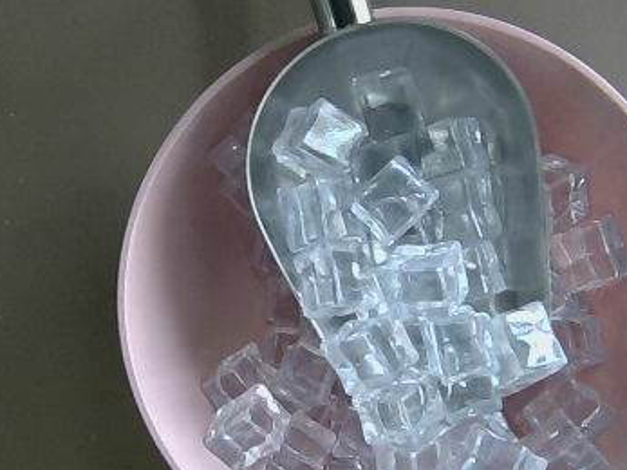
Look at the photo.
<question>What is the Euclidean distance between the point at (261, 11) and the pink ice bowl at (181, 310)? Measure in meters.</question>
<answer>0.151m</answer>
